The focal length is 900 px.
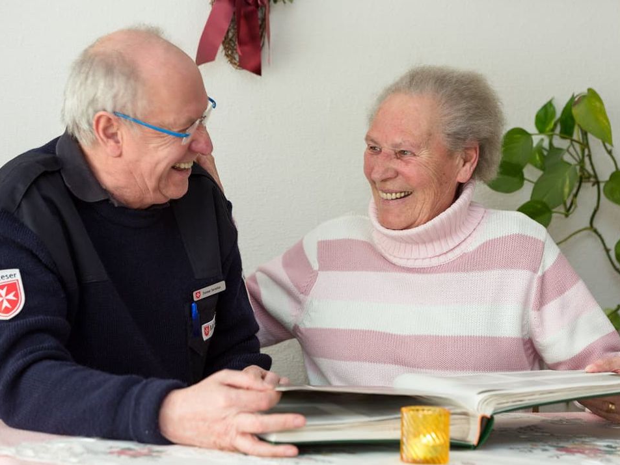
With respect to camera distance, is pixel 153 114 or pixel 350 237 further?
pixel 350 237

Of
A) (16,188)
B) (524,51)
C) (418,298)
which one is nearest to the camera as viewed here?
(16,188)

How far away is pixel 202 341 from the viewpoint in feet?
5.25

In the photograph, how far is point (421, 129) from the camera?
2002mm

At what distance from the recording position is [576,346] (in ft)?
6.00

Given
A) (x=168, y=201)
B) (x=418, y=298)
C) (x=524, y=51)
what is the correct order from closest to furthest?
(x=168, y=201) < (x=418, y=298) < (x=524, y=51)

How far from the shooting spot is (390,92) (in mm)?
2063

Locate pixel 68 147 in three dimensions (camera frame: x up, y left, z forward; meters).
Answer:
(0.14, 0.40, 1.49)

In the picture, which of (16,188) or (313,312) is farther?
(313,312)

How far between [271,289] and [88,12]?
82 centimetres

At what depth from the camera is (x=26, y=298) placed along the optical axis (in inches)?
49.8

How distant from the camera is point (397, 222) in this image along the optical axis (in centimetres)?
199

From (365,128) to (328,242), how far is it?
20.1 inches

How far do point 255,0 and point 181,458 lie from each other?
4.96 feet

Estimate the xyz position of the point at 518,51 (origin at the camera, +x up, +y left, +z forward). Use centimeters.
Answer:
(52, -60, 258)

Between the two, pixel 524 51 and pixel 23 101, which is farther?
pixel 524 51

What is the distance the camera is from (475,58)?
2548mm

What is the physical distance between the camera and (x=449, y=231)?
77.6 inches

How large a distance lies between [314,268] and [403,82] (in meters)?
0.47

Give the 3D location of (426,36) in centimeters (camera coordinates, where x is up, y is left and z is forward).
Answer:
(55, -32, 250)

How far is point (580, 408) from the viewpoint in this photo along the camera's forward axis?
2.54m

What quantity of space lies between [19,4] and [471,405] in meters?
1.56

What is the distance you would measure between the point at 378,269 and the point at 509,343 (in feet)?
1.08
